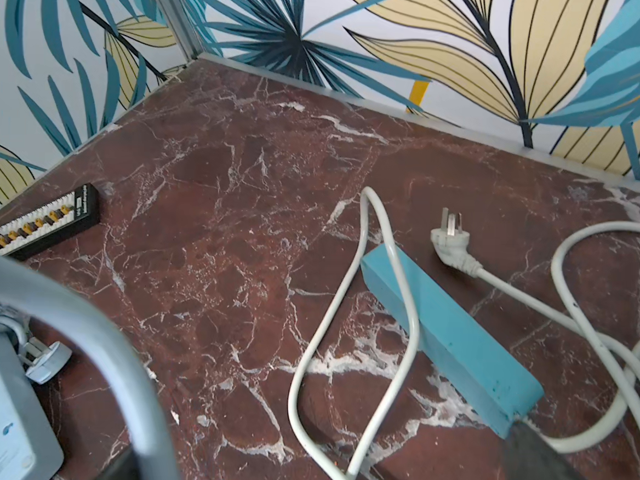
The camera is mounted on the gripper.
**If a tag for the gripper must sit beside it facing the teal power strip, should it go on the gripper's right or left side?**
right

**Which is safer from a crop that removes the bottom part of the photo, the plug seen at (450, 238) or the teal power strip?**
the plug

**A hand reaching in from which edge of the photo is more likely to knock the plug, left or right?**
right

**Sweeping your gaze up the frame from its lower edge, which would you notice first, the plug or the teal power strip?**
the teal power strip

